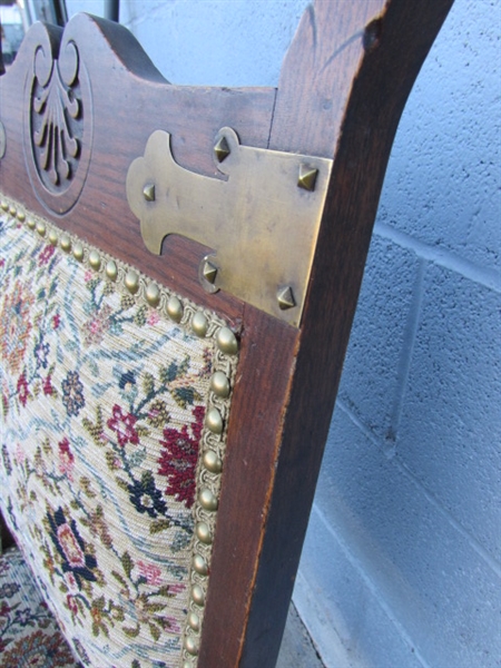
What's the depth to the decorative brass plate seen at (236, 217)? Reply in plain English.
Roughly 43.8cm.
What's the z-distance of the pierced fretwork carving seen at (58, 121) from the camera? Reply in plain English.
Maybe 59.1cm.
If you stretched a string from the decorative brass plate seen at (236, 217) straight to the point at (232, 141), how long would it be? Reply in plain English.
They're about 4.2cm apart.
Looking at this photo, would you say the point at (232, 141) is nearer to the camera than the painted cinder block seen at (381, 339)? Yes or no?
yes
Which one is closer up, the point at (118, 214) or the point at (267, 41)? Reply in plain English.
the point at (118, 214)
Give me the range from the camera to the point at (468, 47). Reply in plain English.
Close to 61.6cm.
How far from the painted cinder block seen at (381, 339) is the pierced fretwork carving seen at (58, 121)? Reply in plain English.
About 36.6cm.
